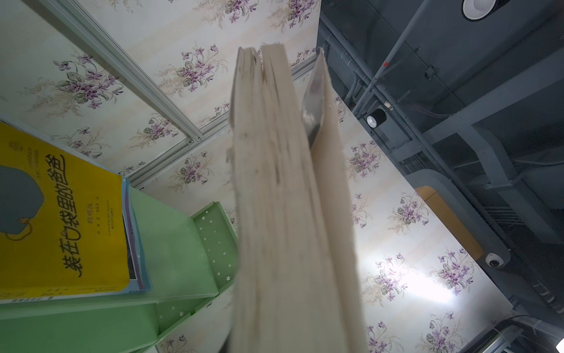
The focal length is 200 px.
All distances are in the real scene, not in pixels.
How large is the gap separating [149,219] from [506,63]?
2936mm

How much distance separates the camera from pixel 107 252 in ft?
0.712

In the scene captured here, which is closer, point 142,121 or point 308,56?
point 142,121

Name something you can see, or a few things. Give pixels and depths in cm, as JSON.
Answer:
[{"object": "yellow book", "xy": [61, 219], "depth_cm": 19.0}]

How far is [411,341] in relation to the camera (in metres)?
0.618

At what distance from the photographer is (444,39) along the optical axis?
2114 mm

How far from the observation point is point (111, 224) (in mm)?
239

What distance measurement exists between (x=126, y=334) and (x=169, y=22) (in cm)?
58.5

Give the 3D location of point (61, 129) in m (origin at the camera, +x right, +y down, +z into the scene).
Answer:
(-0.497, -0.095, 0.453)

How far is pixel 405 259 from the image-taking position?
0.672 metres

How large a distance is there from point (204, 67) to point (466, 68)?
2801 millimetres

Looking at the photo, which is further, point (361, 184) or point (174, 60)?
point (361, 184)

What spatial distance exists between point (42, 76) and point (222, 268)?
19.46 inches

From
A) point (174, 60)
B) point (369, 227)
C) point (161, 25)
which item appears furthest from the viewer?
point (369, 227)

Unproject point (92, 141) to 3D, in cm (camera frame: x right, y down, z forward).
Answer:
(-48.7, -8.0, 52.0)

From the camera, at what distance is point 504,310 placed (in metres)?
0.624

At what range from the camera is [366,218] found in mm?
706

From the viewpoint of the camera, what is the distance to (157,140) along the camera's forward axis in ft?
2.135
